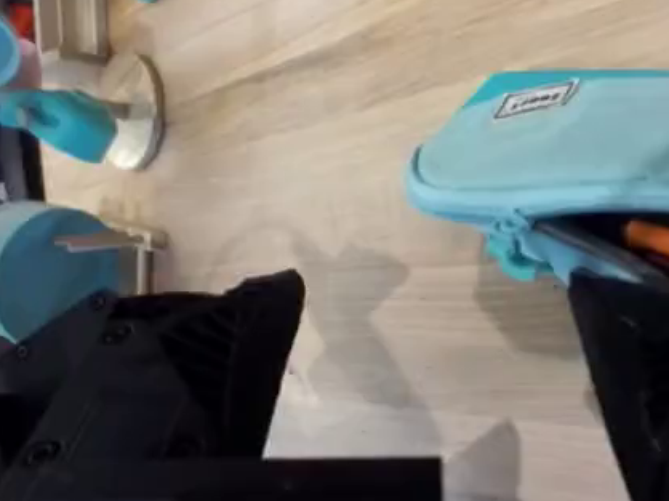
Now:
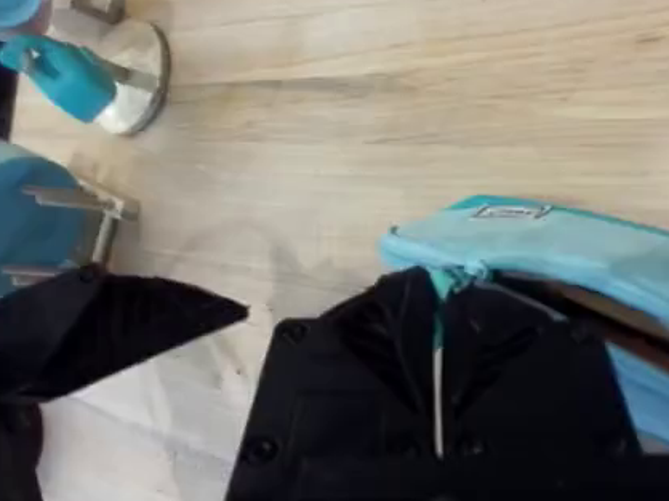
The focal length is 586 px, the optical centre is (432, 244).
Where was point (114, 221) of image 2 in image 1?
[148, 254]
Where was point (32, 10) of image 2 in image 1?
[16, 66]
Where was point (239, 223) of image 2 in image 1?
[258, 225]
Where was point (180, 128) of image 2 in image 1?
[185, 148]
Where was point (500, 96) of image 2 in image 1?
[477, 20]
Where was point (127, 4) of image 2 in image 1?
[112, 41]
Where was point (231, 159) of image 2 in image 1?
[236, 164]
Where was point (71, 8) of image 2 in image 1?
[60, 59]
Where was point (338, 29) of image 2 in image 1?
[304, 2]
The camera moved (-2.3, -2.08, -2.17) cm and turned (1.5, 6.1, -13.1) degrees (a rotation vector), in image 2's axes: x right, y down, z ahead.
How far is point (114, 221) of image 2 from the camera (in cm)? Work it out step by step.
Match in image 1: (148, 254)
Lens distortion: small
Without the rotation = (148, 254) rotated by (-1.5, -6.1, 13.1) degrees = (71, 194)
Shift in x = 71 - 114 = -43 px
Pixels from centre = 71 - 432 = -361 px
Depth = (focal length × move right - pixels from centre × move ahead) / shift = (586 × (-2.3) - (-361) × (-2.17)) / (-43) = (-1347.8 - 783.37) / (-43) = -2131.17 / (-43) = 49.6 cm
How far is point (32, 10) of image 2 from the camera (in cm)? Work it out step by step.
Match in image 1: (16, 66)
Lens distortion: small
Without the rotation = (16, 66) rotated by (-1.5, -6.1, 13.1) degrees = (-25, -35)
Shift in x = -25 - 32 = -57 px
Pixels from centre = -25 - 432 = -457 px
Depth = (focal length × move right - pixels from centre × move ahead) / shift = (586 × (-2.3) - (-457) × (-2.17)) / (-57) = (-1347.8 - 991.69) / (-57) = -2339.49 / (-57) = 41.0 cm
